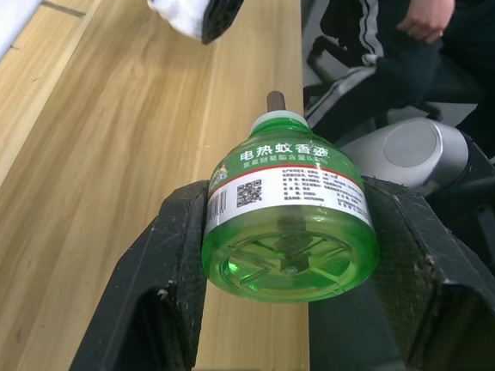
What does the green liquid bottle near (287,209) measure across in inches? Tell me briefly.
Something like 1.8 inches.
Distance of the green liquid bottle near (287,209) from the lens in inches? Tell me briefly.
About 2.7 inches.
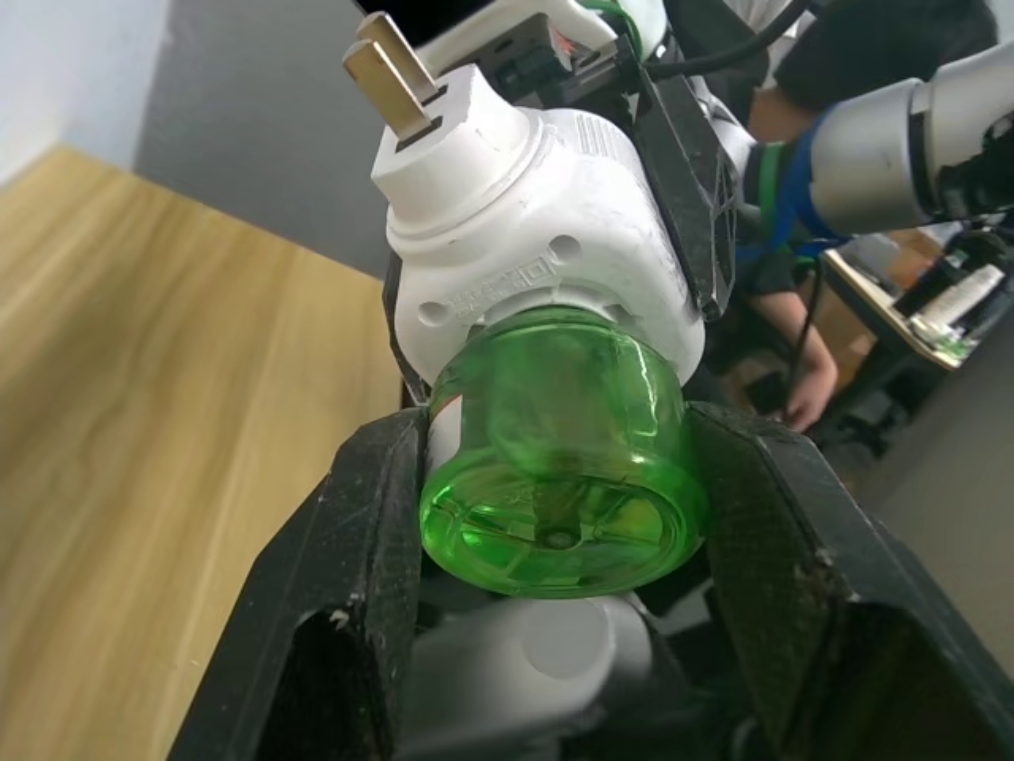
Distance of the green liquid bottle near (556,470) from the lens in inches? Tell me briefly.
About 3.2 inches.
